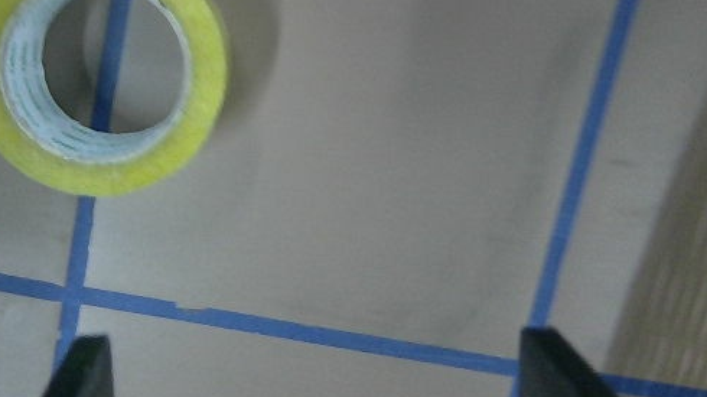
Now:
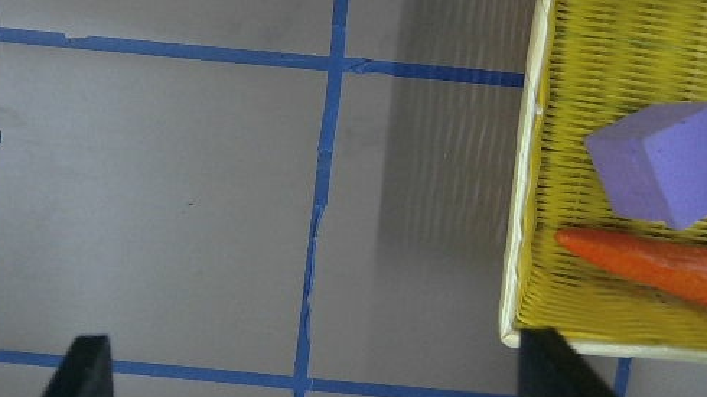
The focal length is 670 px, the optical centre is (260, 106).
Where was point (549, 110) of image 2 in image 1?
out of view
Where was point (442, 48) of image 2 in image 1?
[664, 361]
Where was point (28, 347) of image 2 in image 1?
out of view
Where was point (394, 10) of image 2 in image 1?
[611, 311]
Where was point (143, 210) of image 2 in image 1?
out of view
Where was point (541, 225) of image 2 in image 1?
out of view
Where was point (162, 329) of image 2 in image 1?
out of view
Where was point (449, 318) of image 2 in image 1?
out of view
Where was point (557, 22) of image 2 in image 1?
out of view
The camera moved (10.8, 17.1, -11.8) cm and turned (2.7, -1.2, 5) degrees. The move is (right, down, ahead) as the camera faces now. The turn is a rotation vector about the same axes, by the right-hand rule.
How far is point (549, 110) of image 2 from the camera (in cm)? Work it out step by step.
In image 1: out of view, so can't triangulate
Estimated depth ≈ 45.4 cm
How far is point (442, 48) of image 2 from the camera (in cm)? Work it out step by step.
In image 1: (664, 361)
Lens distortion: small
Without the rotation = (664, 361) rotated by (-2.7, 1.2, -5) degrees = (714, 363)
Shift in y = 363 - 48 = 315 px
Pixels from centre = 363 - 106 = 257 px
Depth = (focal length × move down - pixels from centre × move ahead) / shift = (670 × 17.1 - 257 × (-11.8)) / 315 = (11457 - (-3032.6)) / 315 = 14489.6 / 315 = 46.0 cm
